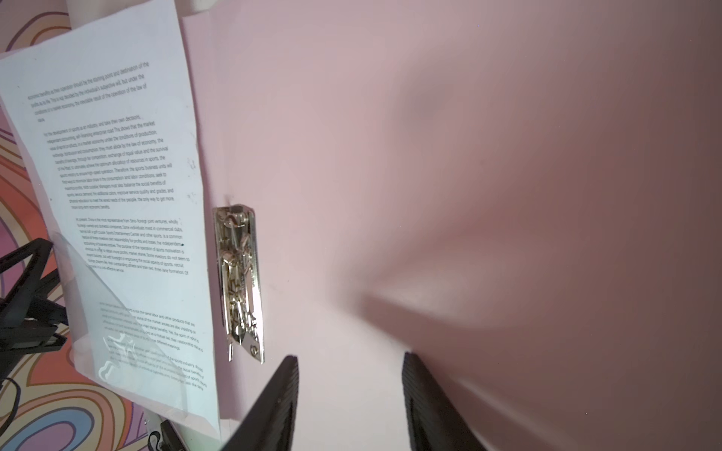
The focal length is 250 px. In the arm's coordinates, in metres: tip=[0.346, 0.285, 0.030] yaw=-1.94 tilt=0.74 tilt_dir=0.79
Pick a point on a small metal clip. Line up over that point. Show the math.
Small metal clip: pixel (234, 218)
Where the gripper would land: (365, 350)
Offset right in the image: about -0.087 m
Offset up in the image: about 0.044 m
Image right, in the arm's axes = (cos(yaw), sin(yaw)) = (cos(-1.94), sin(-1.94)) = (-0.361, -0.933)
Image up, in the arm's axes = (-sin(yaw), cos(yaw)) = (0.933, -0.361)
Move = offset right * image right + offset up * image up = -0.087 * (-0.361, -0.933) + 0.044 * (0.933, -0.361) = (0.072, 0.065) m
Goal = tip + move = (0.346, 0.285) + (0.072, 0.065) = (0.418, 0.350) m
Length of the move = sqrt(0.072^2 + 0.065^2) = 0.097 m
Lined up before moving (within 0.02 m)? 0.097 >= 0.02, so no
